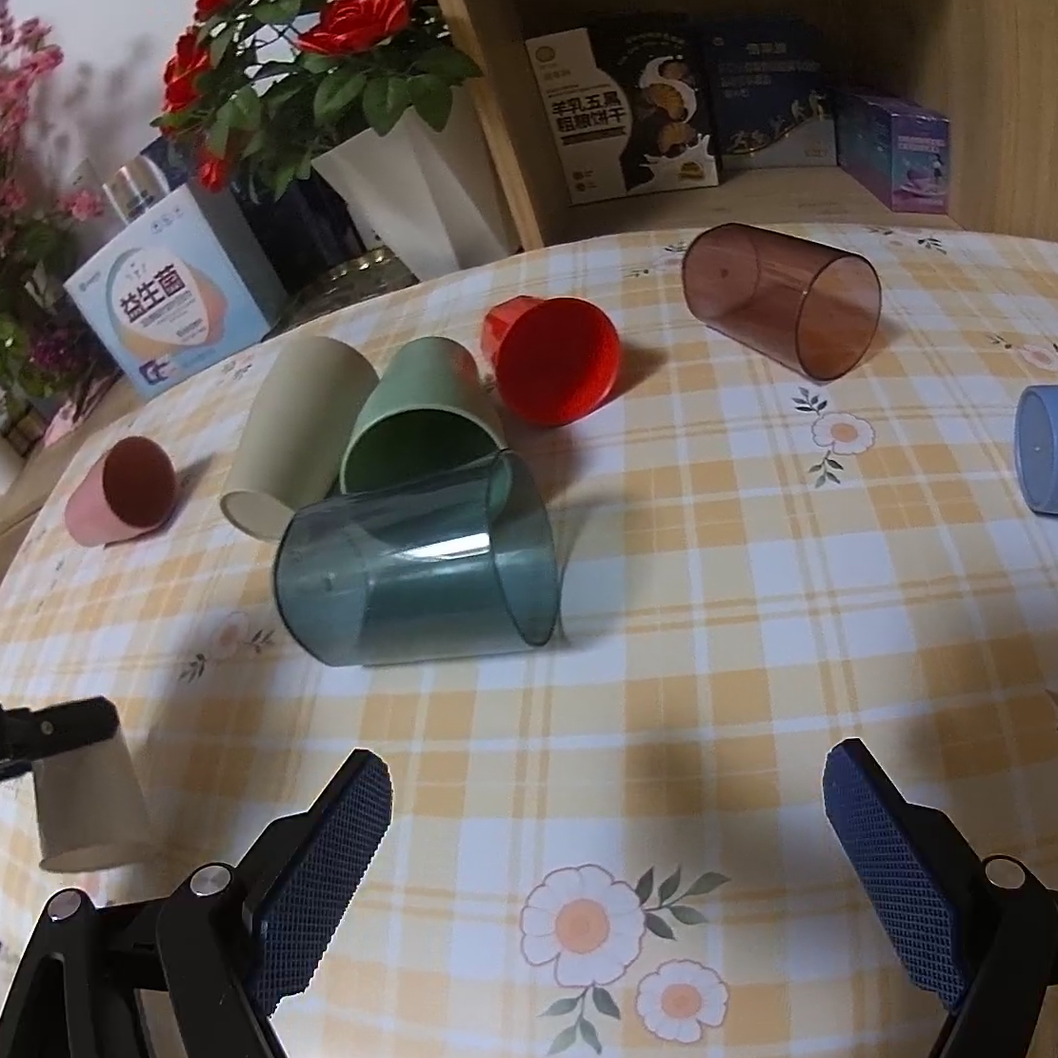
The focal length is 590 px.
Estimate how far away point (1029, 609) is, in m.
0.18
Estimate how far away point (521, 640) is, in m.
0.19
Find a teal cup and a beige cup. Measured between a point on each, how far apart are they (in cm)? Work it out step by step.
Teal cup: at (423, 568), depth ≈ 17.6 cm
Beige cup: at (317, 389), depth ≈ 27.1 cm
Gap across the image ≈ 14.0 cm
Depth gap = 27.1 - 17.6 = 9.5 cm
Total distance = √(gap across the image² + depth gap²) = √(14.0² + 9.5²) = 16.9 cm
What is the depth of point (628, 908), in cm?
16.0
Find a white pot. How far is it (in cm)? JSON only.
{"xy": [423, 186], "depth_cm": 38.5}
